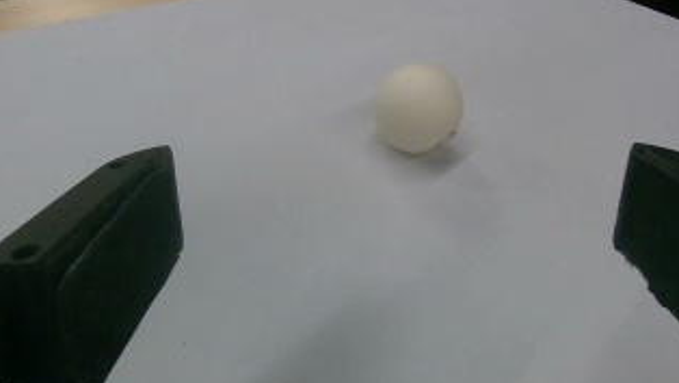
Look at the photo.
For a two-finger grasp, how wide is the ball @ <418, 107>?
1. 2.5 inches 2. 4.3 inches 3. 7.5 inches 4. 1.4 inches
4
what is distance of the ball @ <418, 107> to the camera
1. 7.6 inches 2. 3.6 inches
1
